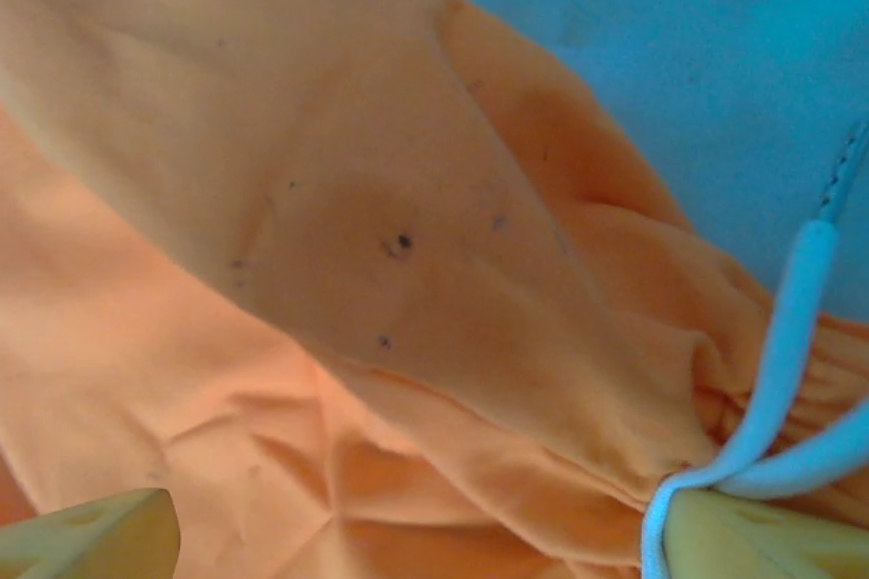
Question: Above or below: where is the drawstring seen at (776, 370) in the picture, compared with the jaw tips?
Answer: Above.

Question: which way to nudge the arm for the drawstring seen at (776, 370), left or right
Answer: Right.

